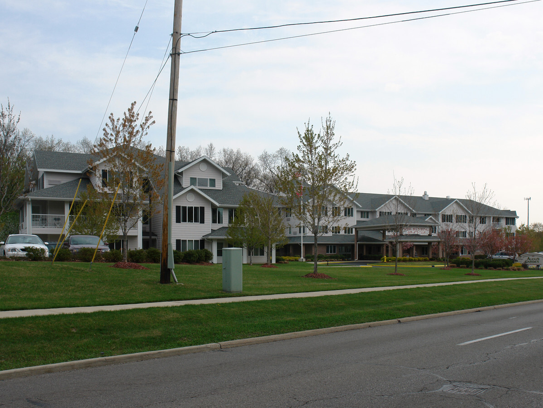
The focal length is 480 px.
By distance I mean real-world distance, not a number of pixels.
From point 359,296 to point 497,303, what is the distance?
5.87 metres

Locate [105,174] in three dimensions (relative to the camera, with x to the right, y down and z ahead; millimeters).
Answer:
(-12579, -2212, 36623)

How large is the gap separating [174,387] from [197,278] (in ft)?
42.9

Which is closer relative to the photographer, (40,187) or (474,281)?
(474,281)

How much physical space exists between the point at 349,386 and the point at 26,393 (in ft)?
14.5

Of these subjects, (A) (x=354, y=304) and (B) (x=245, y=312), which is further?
(A) (x=354, y=304)

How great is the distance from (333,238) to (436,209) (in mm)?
20063

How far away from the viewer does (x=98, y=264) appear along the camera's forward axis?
2288 cm

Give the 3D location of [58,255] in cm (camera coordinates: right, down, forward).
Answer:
(-1091, 266, 2473)

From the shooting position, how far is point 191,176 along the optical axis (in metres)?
43.8

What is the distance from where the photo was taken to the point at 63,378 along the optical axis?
739 cm

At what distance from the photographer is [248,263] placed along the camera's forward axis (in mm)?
44552

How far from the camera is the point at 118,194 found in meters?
24.6

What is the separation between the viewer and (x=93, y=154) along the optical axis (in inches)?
933

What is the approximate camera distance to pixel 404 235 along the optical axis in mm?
59679

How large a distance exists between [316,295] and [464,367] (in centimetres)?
852

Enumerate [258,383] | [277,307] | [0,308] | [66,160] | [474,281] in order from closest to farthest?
[258,383], [0,308], [277,307], [474,281], [66,160]

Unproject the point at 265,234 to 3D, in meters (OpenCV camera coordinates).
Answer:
(-0.45, 2.37, 38.09)

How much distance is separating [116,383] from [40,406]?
4.02ft

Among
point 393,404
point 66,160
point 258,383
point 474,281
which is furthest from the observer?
point 66,160

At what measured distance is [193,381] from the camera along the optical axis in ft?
23.3

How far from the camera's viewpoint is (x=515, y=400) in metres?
6.10

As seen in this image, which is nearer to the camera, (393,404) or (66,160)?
(393,404)
